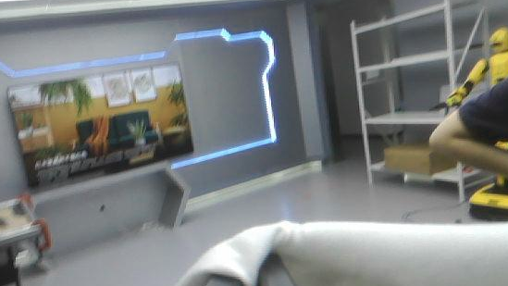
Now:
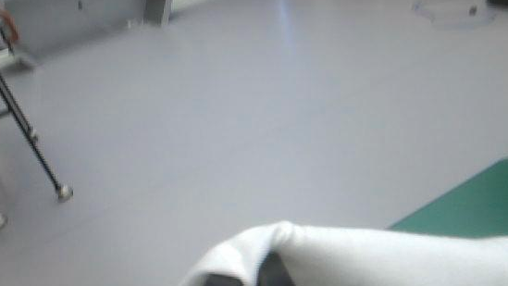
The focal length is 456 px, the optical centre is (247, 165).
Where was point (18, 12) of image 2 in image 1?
[47, 215]
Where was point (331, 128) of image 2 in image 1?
out of view
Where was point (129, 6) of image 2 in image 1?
[146, 210]
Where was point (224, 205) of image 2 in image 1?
out of view
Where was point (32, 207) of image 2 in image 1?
out of view
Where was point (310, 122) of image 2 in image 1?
out of view
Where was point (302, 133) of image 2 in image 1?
out of view
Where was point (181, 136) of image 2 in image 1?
out of view
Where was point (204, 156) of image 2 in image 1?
out of view
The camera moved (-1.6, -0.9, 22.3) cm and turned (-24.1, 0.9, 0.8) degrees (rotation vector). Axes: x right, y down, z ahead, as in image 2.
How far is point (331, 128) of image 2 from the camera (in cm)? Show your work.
Same point in image 1: out of view, so can't triangulate
Estimated depth ≈ 235.1 cm
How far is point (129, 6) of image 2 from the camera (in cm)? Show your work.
Same point in image 1: (146, 210)
Lens distortion: small
Without the rotation = (146, 210) rotated by (24.1, -0.9, -0.8) degrees = (133, 14)
Parallax in y = 14 - 6 = 8 px, too small to triangulate
Estimated depth ≈ 491.5 cm
